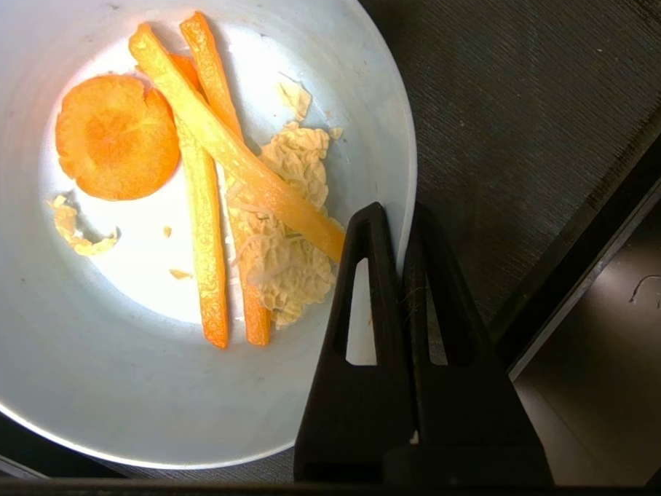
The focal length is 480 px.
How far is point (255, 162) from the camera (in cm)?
14.4
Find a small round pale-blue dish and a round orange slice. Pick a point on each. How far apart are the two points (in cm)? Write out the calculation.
Small round pale-blue dish: pixel (17, 320), depth ~ 13.1 cm
Round orange slice: pixel (115, 138), depth ~ 14.3 cm
Offset in the image plane ~ 5.7 cm
Depth offset = 14.3 - 13.1 = 1.2 cm
Total distance = sqrt(offset in the image plane**2 + depth offset**2) = sqrt(5.7**2 + 1.2**2) = 5.8 cm
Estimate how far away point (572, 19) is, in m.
0.14
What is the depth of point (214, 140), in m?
0.14
